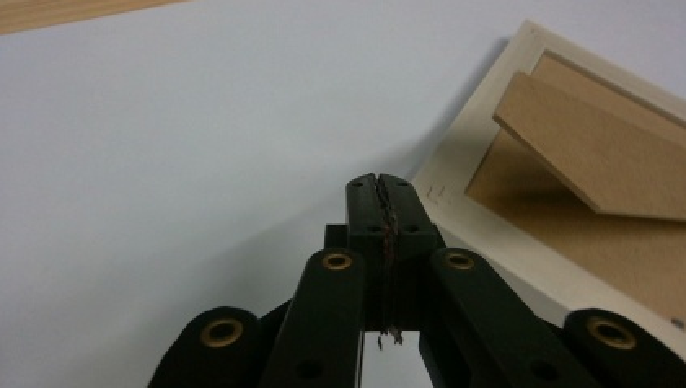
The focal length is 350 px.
Input: Please tell me the depth of the spot at 48,357 as seen from the camera. Answer in a sentence.
Output: From the look of it, the spot at 48,357 is 0.119 metres from the camera.
Input: Please tell me the depth of the spot at 515,222 as seen from the camera. Answer in a sentence.
Output: From the look of it, the spot at 515,222 is 0.164 metres from the camera.
Input: Please tell me the depth of the spot at 549,346 as seen from the camera. Answer in a sentence.
Output: From the look of it, the spot at 549,346 is 0.052 metres from the camera.
Input: Please tell me the depth of the spot at 602,88 as seen from the camera. Answer in a sentence.
Output: From the look of it, the spot at 602,88 is 0.242 metres from the camera.
